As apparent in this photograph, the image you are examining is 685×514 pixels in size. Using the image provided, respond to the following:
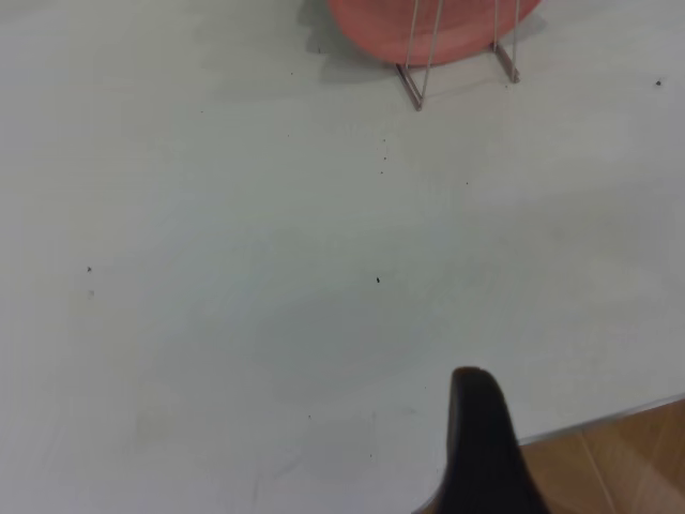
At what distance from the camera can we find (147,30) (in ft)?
1.982

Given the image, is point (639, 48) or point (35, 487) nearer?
point (35, 487)

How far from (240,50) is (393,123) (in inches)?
6.27

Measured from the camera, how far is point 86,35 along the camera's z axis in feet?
1.988

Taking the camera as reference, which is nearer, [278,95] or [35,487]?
[35,487]

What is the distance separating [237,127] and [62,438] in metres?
0.271

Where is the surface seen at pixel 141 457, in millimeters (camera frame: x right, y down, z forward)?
(-134, 125, 426)

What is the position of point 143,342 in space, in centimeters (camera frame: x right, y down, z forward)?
(-14.5, 5.4, 46.4)

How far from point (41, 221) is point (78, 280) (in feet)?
0.216

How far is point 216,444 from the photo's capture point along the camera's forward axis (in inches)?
16.80

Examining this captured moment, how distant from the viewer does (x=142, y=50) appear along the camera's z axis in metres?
0.593

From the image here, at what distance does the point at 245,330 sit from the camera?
1.518 feet

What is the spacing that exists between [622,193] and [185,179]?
0.337 metres

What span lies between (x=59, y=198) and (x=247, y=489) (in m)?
0.280

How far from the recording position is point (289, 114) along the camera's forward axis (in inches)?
21.68

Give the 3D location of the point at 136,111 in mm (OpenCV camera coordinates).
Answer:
(-181, -130, 562)

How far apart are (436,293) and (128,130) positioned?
293 millimetres

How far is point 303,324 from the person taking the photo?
462 millimetres

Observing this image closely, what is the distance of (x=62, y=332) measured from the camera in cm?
47.1

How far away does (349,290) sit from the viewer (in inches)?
18.57

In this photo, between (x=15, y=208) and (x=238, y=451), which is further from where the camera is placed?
(x=15, y=208)
